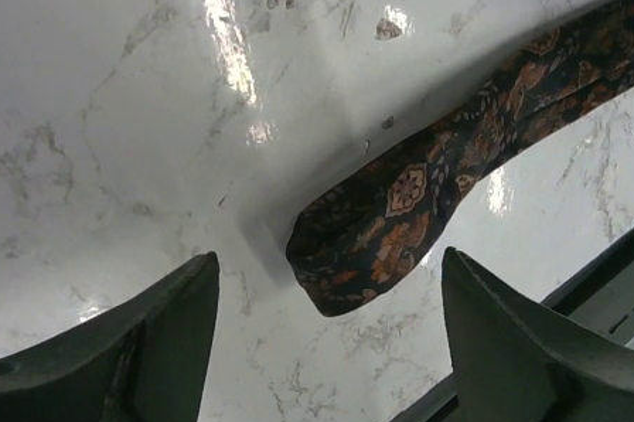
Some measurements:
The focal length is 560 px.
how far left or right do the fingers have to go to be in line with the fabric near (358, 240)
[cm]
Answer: Right 0.9cm.
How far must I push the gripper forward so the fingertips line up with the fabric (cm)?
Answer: About 1.7cm.
